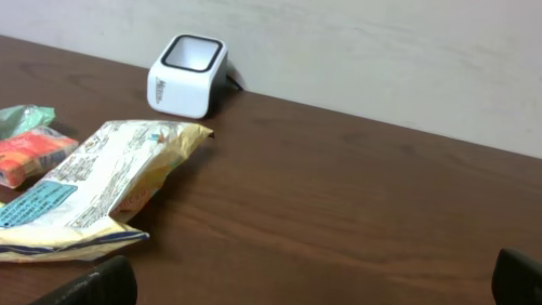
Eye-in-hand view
[request] how far is the small white scanner in front of gripper along the direction its pointing
[centimetres] Number only.
[reply] 41.5
[request] Tell me how much farther the gripper must advance to line up with the packet located at (60, 224). [centimetres] Number only.
[reply] 13.1
[request] lateral delta fingertips to the packet located at (60, 224)
[centimetres] Number only. Use signs: + is right.
[reply] -17.6
